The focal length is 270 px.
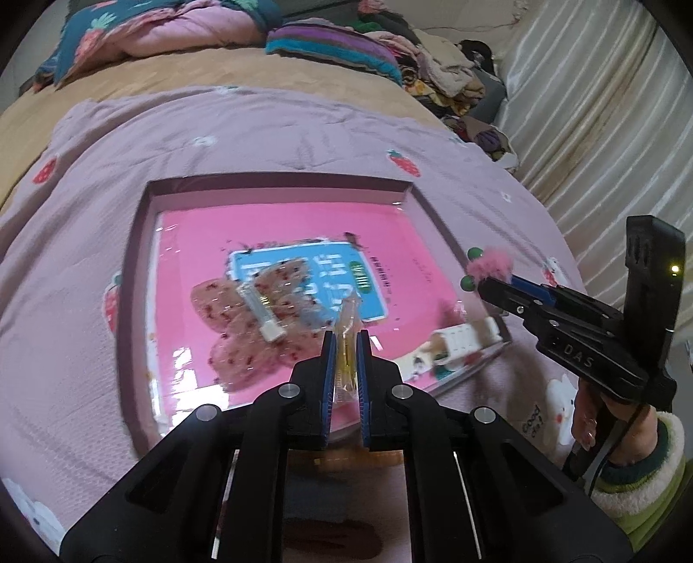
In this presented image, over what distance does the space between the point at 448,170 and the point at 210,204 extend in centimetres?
42.9

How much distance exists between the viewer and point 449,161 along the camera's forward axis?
49.9cm

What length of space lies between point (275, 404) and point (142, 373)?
12.8 cm

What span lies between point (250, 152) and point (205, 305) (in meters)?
0.220

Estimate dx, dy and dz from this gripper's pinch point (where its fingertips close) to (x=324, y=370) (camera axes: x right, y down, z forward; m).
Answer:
(-0.008, -0.002, -0.040)

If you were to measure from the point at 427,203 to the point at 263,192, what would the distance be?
7.43 inches

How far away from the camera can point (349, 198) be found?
30.1 centimetres

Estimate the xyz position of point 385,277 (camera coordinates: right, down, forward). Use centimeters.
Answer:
(3.7, 0.1, 25.4)

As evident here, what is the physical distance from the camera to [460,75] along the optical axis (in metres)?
1.240

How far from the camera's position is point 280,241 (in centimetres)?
23.9

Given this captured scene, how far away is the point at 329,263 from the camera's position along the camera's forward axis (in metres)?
0.239

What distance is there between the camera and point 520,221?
45.6 cm

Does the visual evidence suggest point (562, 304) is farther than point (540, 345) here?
Yes

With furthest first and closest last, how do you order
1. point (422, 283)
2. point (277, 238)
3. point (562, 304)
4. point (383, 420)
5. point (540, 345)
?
point (422, 283)
point (277, 238)
point (562, 304)
point (540, 345)
point (383, 420)

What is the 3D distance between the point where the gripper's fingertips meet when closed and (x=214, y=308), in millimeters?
94

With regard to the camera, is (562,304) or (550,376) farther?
(550,376)

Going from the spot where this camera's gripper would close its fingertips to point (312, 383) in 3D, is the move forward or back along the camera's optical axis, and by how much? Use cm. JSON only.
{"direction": "back", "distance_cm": 4.7}

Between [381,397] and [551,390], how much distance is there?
0.323 metres

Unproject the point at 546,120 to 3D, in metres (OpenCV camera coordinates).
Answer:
(1.284, -1.001, 1.122)

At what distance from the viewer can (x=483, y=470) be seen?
0.046 m

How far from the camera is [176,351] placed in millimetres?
154

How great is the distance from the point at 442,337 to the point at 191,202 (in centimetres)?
25.5

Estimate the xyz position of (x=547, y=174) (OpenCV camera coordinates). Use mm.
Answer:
(1199, -610, 1174)

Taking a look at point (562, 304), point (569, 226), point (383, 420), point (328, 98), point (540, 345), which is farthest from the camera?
point (569, 226)

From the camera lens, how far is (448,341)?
0.190 m

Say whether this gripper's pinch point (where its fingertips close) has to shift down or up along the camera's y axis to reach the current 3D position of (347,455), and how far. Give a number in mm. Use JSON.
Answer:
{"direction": "down", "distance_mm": 83}

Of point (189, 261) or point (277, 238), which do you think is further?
point (277, 238)
